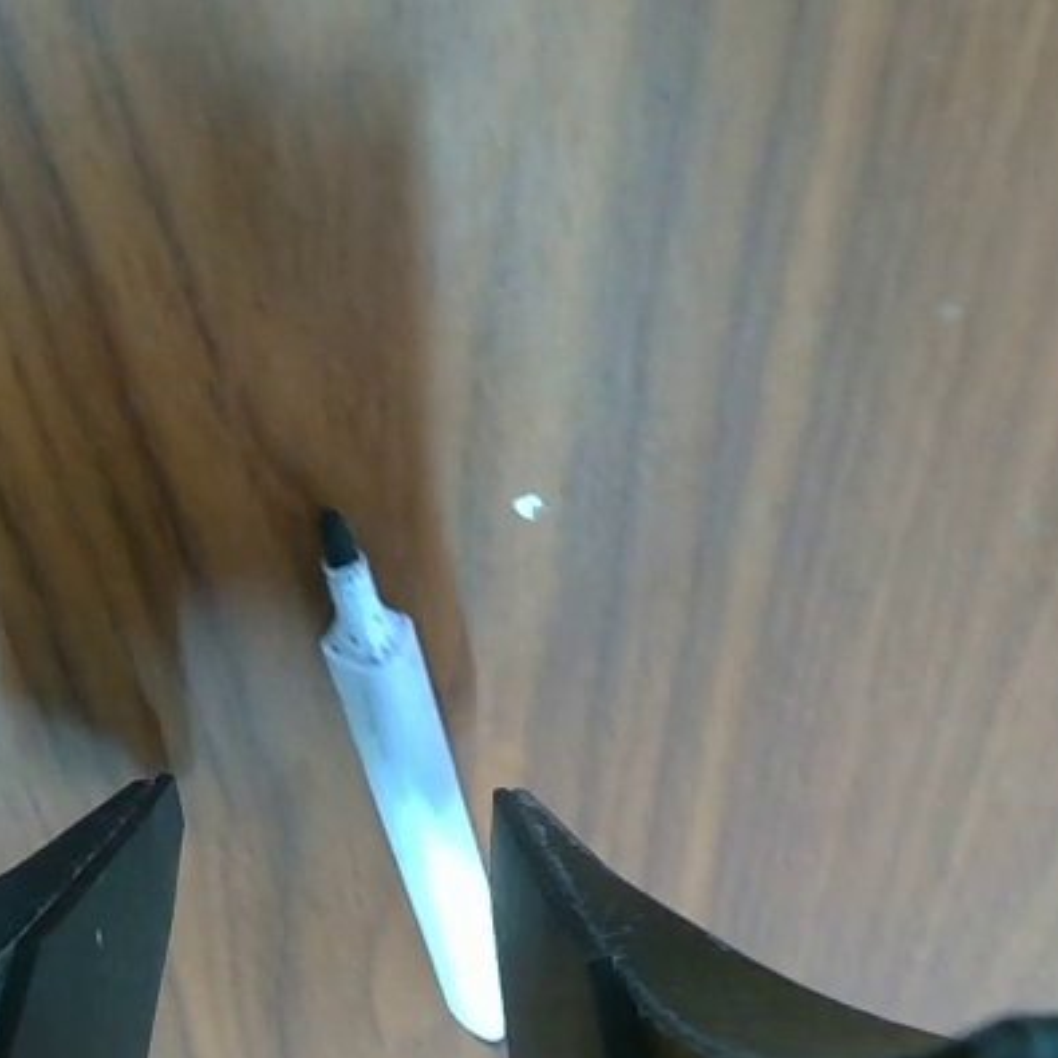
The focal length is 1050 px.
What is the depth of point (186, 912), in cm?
17.2
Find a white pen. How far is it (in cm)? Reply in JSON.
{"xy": [373, 649], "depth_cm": 14.1}
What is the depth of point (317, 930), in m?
0.181
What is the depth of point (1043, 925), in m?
0.224
